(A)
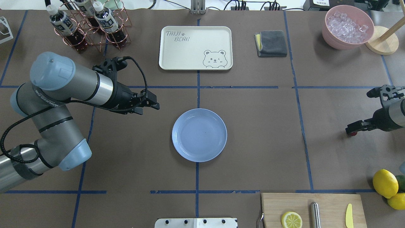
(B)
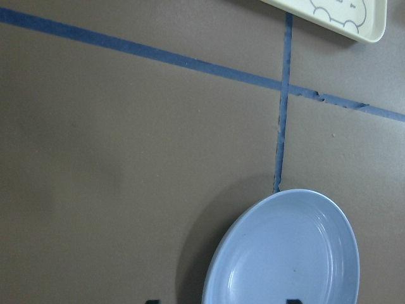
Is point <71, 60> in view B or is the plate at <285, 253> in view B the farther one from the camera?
the plate at <285, 253> in view B

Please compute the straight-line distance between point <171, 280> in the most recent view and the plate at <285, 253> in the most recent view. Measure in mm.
134 mm

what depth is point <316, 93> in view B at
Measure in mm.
365 mm

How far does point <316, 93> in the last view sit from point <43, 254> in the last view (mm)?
334 mm

